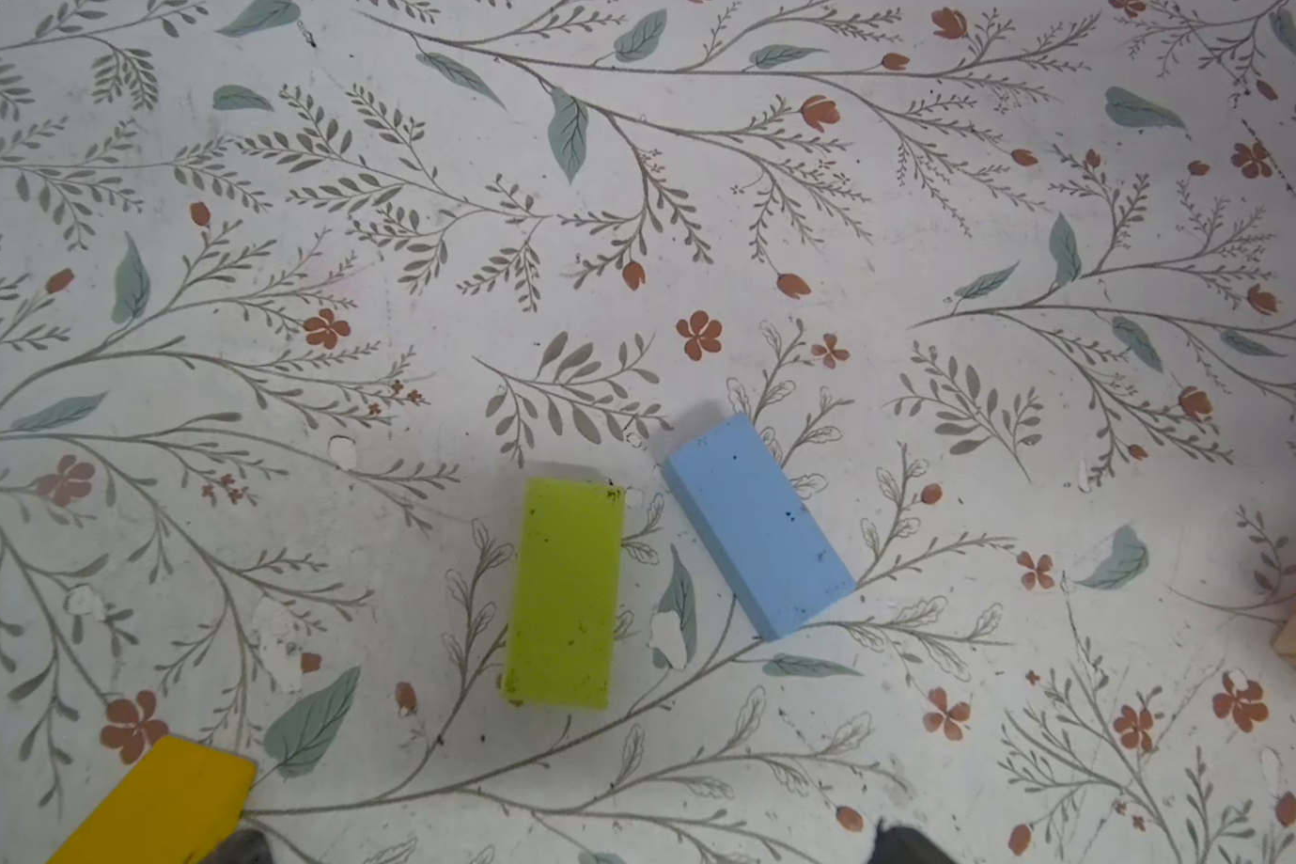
If a marble started at the yellow block at (x=167, y=813) and rolled straight toward the left edge of the photo, would it cross the photo's centre line?
No.
Suppose the blue block at (x=775, y=555) and the yellow block at (x=167, y=813) swapped positions. From the camera's view, which side of the yellow block at (x=167, y=813) would the blue block at (x=775, y=555) sit on, left or right?
Left.
Approaching the green block at (x=562, y=625) to sweep it apart from the blue block at (x=775, y=555): come at it from the left or right, in camera terms?
Right.
